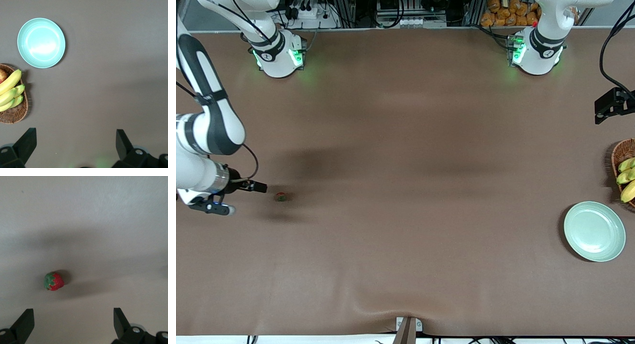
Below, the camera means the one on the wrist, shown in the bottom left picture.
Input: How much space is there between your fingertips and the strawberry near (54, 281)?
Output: 74 millimetres.
